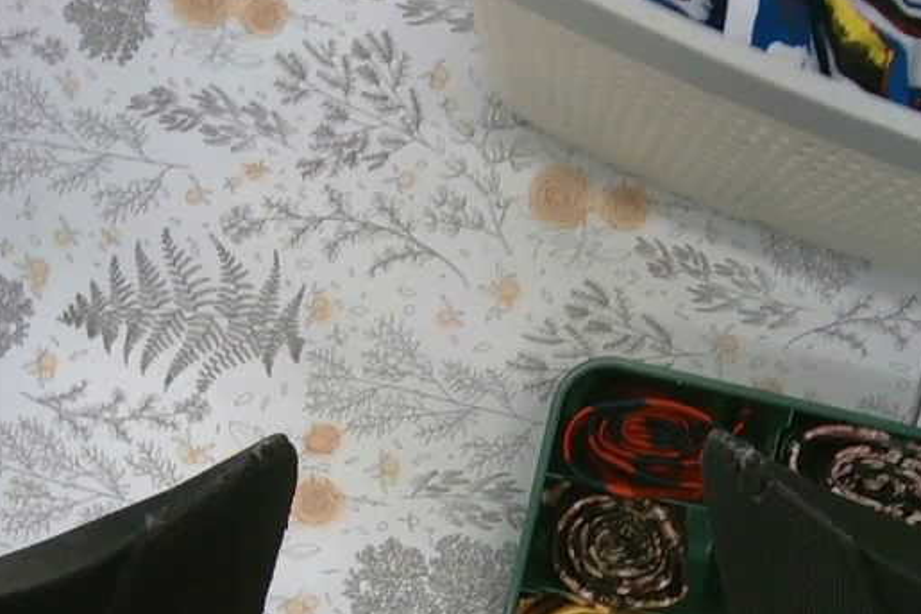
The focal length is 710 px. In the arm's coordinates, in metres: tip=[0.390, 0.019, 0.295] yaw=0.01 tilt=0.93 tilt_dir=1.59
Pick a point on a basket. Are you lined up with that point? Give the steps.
Basket: pixel (735, 117)
Where the gripper would land, going straight down: (513, 415)
Gap right in the image: about 0.090 m
Gap up in the image: about 0.120 m
Image right, in the arm's axes = (cos(yaw), sin(yaw)) = (cos(0.01), sin(0.01)) = (1.000, 0.010)
Image up, in the arm's axes = (-sin(yaw), cos(yaw)) = (-0.010, 1.000)
Move = gap right * image right + gap up * image up = 0.090 * (1.000, 0.010) + 0.120 * (-0.010, 1.000) = (0.089, 0.121) m
New position = tip + move = (0.390, 0.019) + (0.089, 0.121) = (0.479, 0.140) m
Distance to move = sqrt(0.089^2 + 0.121^2) = 0.150 m
Lined up (within 0.02 m)? 0.150 >= 0.02, so no
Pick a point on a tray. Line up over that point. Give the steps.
Tray: pixel (739, 400)
Where the gripper would land, going straight down: (513, 415)
Gap right in the image: about 0.114 m
Gap up in the image: about 0.009 m
Image right, in the arm's axes = (cos(yaw), sin(yaw)) = (cos(0.01), sin(0.01)) = (1.000, 0.010)
Image up, in the arm's axes = (-sin(yaw), cos(yaw)) = (-0.010, 1.000)
Move = gap right * image right + gap up * image up = 0.114 * (1.000, 0.010) + 0.009 * (-0.010, 1.000) = (0.114, 0.010) m
New position = tip + move = (0.390, 0.019) + (0.114, 0.010) = (0.504, 0.029) m
Distance to move = sqrt(0.114^2 + 0.010^2) = 0.114 m
Lined up to begin with (within 0.02 m)? 0.114 >= 0.02, so no
